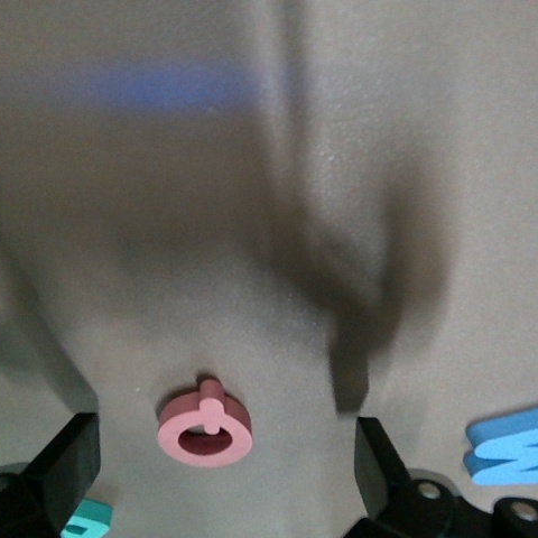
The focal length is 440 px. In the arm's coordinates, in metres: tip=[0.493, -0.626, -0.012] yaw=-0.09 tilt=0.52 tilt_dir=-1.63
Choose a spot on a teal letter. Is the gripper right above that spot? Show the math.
Teal letter: at (86, 520)
Spot straight below the gripper: (228, 438)
Error right in the picture ≈ -0.061 m
Error up in the picture ≈ -0.043 m
Picture right, in the arm's axes = (cos(yaw), sin(yaw)) = (cos(-0.09), sin(-0.09)) = (0.996, -0.090)
Picture up, in the arm's axes = (-sin(yaw), cos(yaw)) = (0.090, 0.996)
Move = error right · picture right + error up · picture up = -0.061 · (0.996, -0.090) + (-0.043) · (0.090, 0.996) = (-0.065, -0.037) m
Goal = tip + move = (0.493, -0.626) + (-0.065, -0.037) = (0.428, -0.663) m
Distance to move = √((-0.065)² + (-0.037)²) = 0.075 m
Lined up (within 0.02 m)? 0.075 ≥ 0.02, so no
